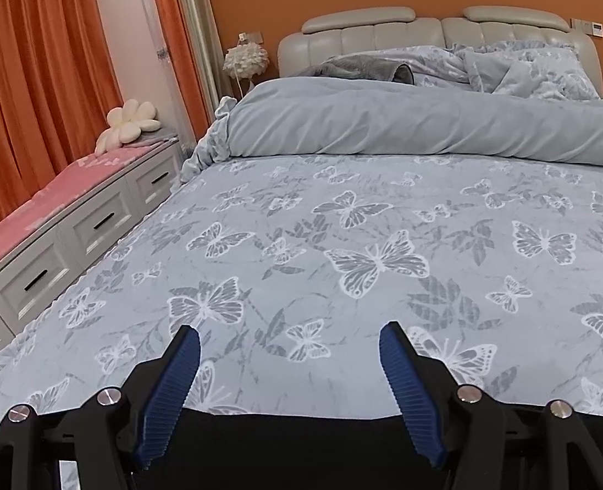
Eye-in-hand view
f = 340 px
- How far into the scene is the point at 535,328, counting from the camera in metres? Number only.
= 0.339
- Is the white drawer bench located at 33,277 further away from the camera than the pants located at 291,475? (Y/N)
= Y.
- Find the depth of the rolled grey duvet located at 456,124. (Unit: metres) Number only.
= 0.805
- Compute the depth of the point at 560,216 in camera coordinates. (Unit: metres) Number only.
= 0.509
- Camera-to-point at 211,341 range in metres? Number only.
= 0.432
